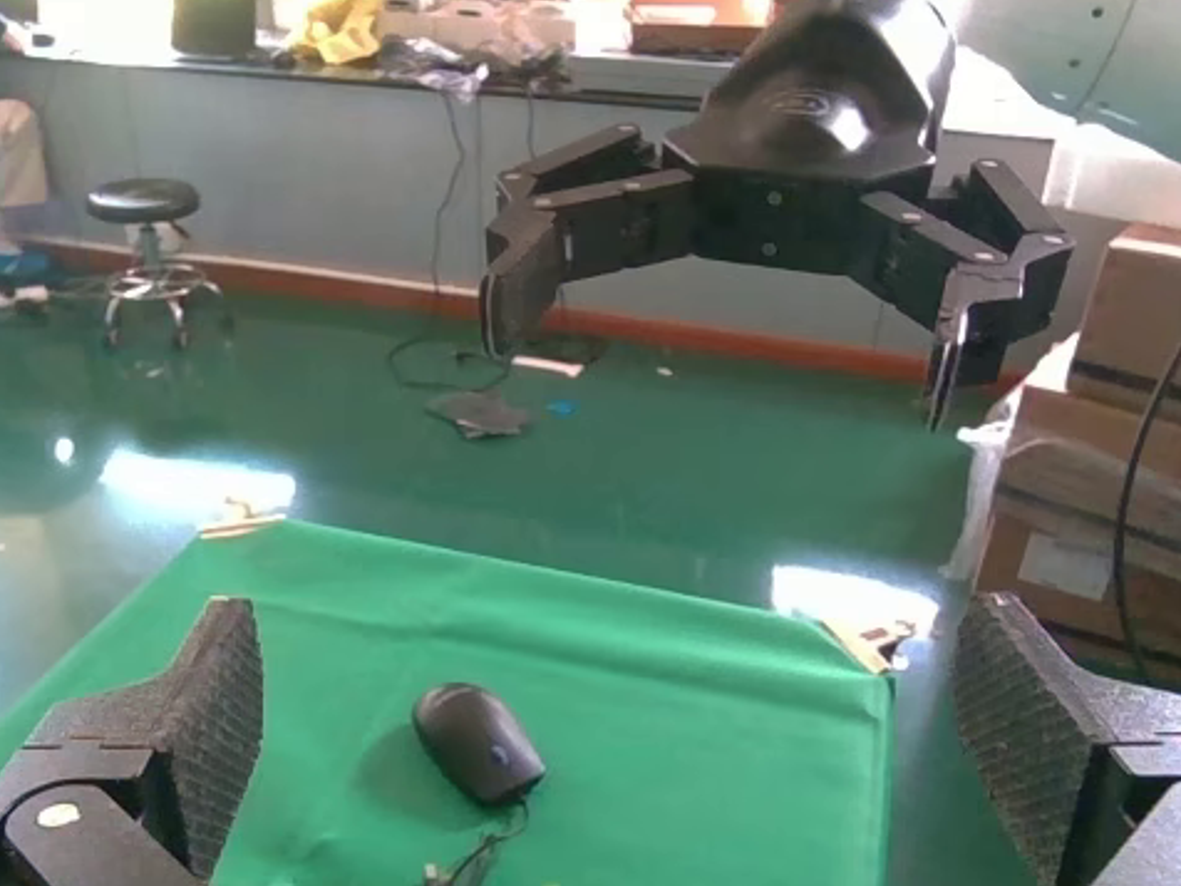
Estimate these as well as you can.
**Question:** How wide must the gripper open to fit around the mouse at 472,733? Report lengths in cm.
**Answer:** 5.7

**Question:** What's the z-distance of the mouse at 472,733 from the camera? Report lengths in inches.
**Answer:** 26.9

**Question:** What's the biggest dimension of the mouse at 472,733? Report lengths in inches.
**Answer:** 3.5

